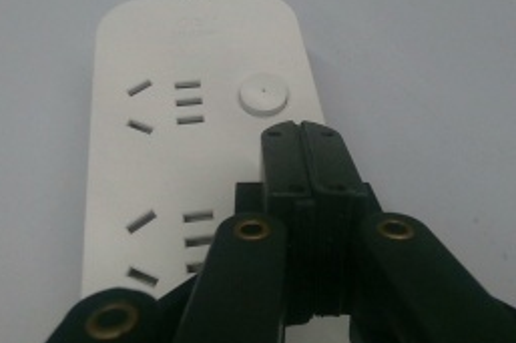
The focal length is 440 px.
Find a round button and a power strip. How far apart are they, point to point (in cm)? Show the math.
Round button: at (266, 95), depth ≈ 12.7 cm
Power strip: at (197, 143), depth ≈ 11.9 cm
Gap across the image ≈ 2.3 cm
Depth gap = 12.7 − 11.9 = 0.8 cm
Total distance = √(gap across the image² + depth gap²) = √(2.3² + 0.8²) = 2.4 cm
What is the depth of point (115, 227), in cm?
10.6
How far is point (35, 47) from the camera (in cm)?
17.5
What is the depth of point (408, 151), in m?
0.16
